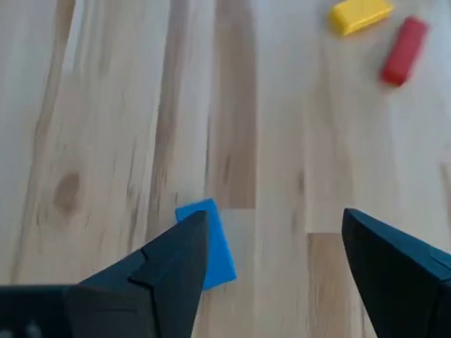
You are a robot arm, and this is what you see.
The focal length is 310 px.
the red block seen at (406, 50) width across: 26 mm
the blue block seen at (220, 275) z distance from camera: 213 mm
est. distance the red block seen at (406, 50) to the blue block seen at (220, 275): 279 mm
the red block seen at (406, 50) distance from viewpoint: 304 mm
